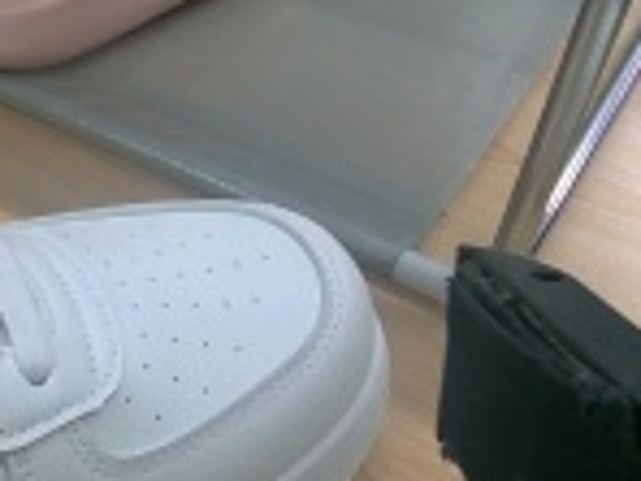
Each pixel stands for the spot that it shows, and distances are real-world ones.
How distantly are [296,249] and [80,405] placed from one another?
0.235ft

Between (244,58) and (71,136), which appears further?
(244,58)

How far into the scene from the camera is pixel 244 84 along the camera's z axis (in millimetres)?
370

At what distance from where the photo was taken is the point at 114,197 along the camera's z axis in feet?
1.05

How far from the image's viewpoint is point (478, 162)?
351mm

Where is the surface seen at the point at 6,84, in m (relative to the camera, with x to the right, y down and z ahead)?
(-0.121, -0.061, 0.350)

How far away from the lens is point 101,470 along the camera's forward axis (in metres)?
0.18

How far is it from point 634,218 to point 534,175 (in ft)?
0.32

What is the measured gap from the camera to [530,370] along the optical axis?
0.09 metres

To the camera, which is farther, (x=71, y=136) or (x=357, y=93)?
(x=357, y=93)

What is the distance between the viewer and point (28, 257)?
0.20 metres

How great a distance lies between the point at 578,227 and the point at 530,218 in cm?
7.1

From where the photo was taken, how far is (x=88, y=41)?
1.181 ft

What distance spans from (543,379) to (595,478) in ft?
0.03

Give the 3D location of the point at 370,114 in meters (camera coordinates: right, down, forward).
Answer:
(0.017, -0.047, 0.363)

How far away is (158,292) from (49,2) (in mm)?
184

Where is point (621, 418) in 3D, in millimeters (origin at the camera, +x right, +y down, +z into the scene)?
(23, 14, 78)

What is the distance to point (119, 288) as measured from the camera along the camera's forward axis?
0.20 m

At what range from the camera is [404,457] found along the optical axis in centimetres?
26.1

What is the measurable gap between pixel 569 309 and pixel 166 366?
118 millimetres
